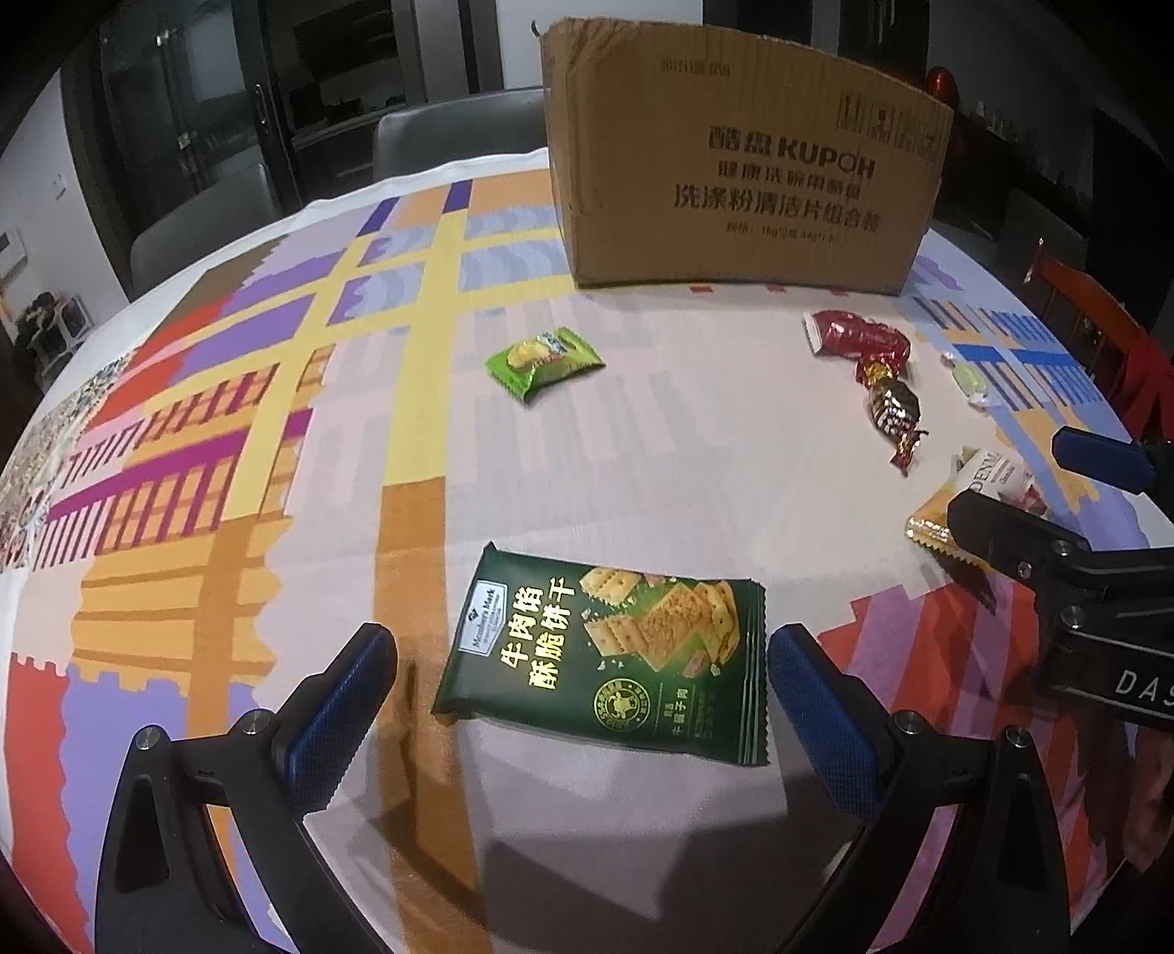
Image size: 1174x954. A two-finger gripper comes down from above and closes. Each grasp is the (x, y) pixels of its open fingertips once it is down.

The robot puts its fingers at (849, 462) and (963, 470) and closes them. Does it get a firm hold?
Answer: No

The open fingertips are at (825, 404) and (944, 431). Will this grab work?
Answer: Yes

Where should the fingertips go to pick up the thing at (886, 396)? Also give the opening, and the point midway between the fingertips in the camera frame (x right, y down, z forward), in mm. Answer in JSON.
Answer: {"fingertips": [[839, 412], [937, 427]], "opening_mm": 58, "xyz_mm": [137, -35, 163]}

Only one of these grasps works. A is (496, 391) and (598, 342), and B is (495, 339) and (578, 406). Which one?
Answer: B

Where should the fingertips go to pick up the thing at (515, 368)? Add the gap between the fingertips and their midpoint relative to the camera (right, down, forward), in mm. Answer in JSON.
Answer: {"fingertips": [[508, 342], [578, 396]], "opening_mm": 53, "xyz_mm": [-18, -57, 188]}

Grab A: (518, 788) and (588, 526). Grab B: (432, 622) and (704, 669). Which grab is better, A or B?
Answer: A

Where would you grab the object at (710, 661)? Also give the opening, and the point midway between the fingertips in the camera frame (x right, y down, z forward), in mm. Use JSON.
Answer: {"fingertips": [[584, 782], [619, 546]], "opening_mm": 70, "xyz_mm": [6, 43, 117]}

